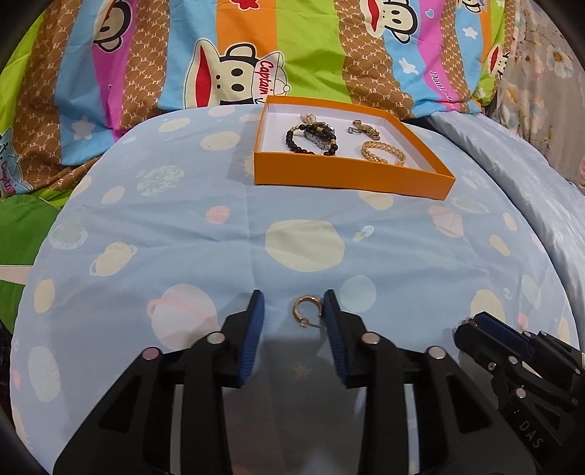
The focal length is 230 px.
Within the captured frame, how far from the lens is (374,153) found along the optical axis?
0.259 meters

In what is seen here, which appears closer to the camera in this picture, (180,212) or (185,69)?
(180,212)

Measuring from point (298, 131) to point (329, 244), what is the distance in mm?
188

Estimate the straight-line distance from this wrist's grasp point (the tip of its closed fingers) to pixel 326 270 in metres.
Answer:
0.028

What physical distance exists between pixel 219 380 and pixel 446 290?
0.516 ft

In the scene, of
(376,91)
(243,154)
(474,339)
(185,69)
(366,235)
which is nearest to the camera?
(474,339)

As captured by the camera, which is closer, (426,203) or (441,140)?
(426,203)

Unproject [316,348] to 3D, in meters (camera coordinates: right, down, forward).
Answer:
(0.013, 0.059, 0.110)

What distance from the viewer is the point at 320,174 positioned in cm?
18.5

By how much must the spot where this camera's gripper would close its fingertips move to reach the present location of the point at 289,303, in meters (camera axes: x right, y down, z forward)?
(-0.002, 0.003, -0.005)

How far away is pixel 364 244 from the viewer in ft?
0.519

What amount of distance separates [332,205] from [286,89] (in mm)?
356

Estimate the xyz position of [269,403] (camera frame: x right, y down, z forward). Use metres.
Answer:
(-0.011, 0.082, 0.089)

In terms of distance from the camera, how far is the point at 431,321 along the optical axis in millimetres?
120

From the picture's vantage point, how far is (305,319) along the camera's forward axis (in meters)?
0.120

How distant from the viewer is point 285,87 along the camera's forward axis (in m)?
0.395

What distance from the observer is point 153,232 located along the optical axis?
0.150m

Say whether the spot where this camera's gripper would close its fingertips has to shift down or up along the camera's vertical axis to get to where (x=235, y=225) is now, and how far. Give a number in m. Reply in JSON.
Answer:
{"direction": "up", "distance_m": 0.043}

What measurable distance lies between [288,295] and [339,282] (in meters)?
0.033

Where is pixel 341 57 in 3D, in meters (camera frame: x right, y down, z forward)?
(0.107, -0.392, 0.367)

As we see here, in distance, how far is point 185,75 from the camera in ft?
1.069

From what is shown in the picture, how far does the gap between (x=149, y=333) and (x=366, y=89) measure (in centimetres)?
52.8

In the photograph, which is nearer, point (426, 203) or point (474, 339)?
point (474, 339)

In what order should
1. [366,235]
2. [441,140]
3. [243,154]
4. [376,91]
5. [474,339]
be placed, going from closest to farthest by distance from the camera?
[474,339] → [366,235] → [243,154] → [441,140] → [376,91]

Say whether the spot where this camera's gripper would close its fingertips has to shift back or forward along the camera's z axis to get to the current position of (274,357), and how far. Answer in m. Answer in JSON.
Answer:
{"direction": "back", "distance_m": 0.026}

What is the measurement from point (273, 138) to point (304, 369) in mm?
244

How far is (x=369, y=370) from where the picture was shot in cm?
6.4
